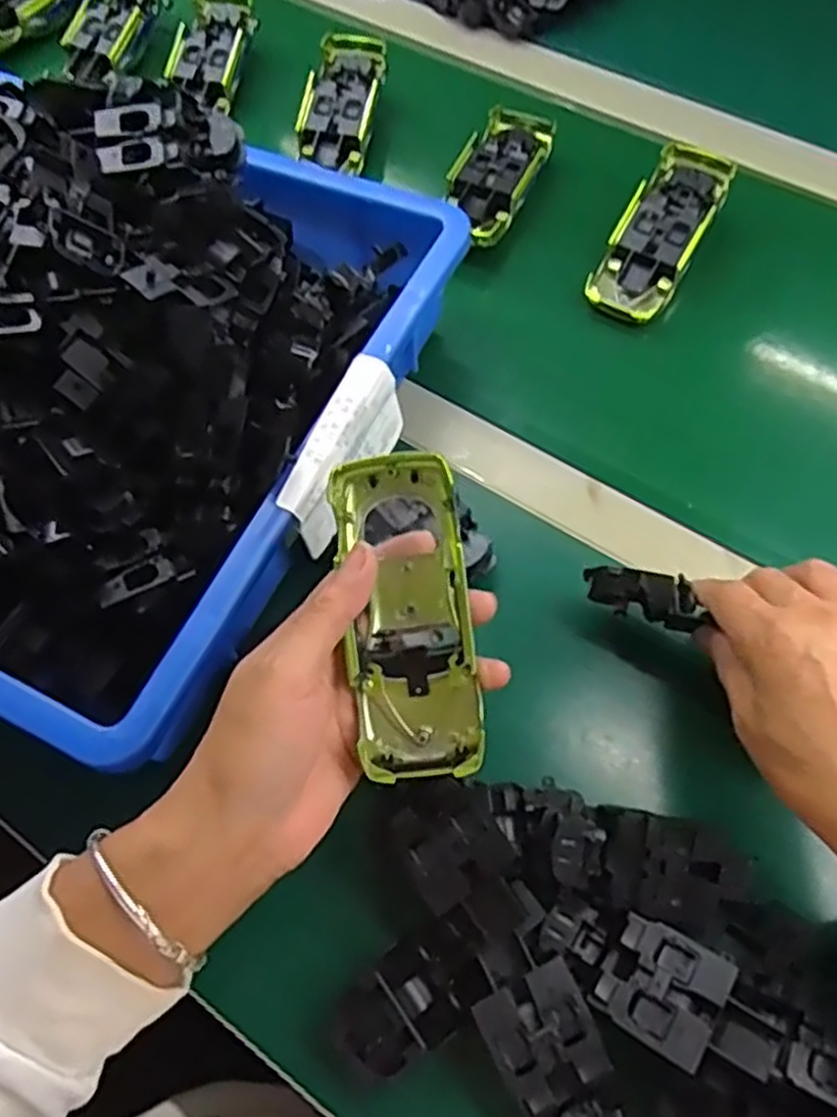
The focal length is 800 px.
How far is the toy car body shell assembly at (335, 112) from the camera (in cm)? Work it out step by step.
Opposite edges: (358, 33), (325, 168)
Actual size ≈ 10.8 cm
Apparent size = √((358 − 325)² + (168 − 33)²) = 139 px
Distance from the camera = focal length × actual size ÷ apparent size = 800 × 10.8 ÷ 139 = 62.2 cm
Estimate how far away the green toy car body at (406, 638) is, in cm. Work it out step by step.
Opposite edges: (384, 455), (426, 778)
Actual size ≈ 13.9 cm
Apparent size = √((426 − 384)² + (778 − 455)²) = 326 px
Distance from the camera = focal length × actual size ÷ apparent size = 800 × 13.9 ÷ 326 = 34.1 cm
